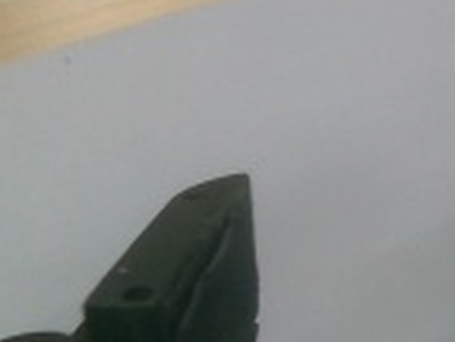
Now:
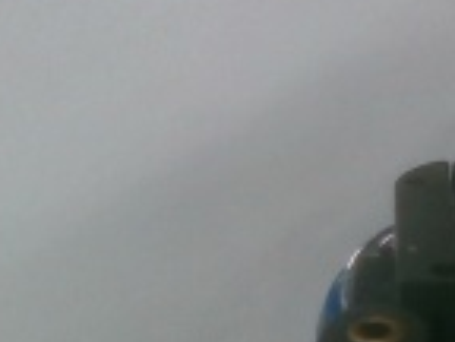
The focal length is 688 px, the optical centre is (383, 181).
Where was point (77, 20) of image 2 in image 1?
[274, 42]
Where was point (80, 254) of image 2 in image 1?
[281, 224]
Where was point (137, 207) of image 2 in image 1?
[326, 195]
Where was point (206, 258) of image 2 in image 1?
[384, 241]
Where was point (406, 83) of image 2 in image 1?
out of view
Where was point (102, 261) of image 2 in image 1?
[299, 232]
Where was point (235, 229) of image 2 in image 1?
[407, 223]
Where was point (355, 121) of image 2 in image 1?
out of view
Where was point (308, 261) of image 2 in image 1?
out of view
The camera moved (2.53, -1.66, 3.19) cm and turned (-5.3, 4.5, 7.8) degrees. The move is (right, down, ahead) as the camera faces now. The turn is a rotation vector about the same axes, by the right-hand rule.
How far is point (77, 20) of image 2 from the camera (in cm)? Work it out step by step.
In image 1: (274, 42)
Lens distortion: small
With the camera's turn undone = (274, 42) rotated by (5.3, -4.5, -7.8) degrees = (192, -8)
Disparity in x = 192 - 77 = 115 px
Pixels from centre = 192 - 383 = -191 px
Depth = (focal length * move right - pixels from centre * move ahead) / disparity = (688 * 2.53 - (-191) * 3.19) / 115 = (1740.64 - (-609.29)) / 115 = 2349.93 / 115 = 20.4 cm
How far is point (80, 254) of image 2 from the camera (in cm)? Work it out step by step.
In image 1: (281, 224)
Lens distortion: small
With the camera's turn undone = (281, 224) rotated by (5.3, -4.5, -7.8) degrees = (228, 178)
Disparity in x = 228 - 80 = 148 px
Pixels from centre = 228 - 383 = -155 px
Depth = (focal length * move right - pixels from centre * move ahead) / disparity = (688 * 2.53 - (-155) * 3.19) / 148 = (1740.64 - (-494.45)) / 148 = 2235.09 / 148 = 15.1 cm
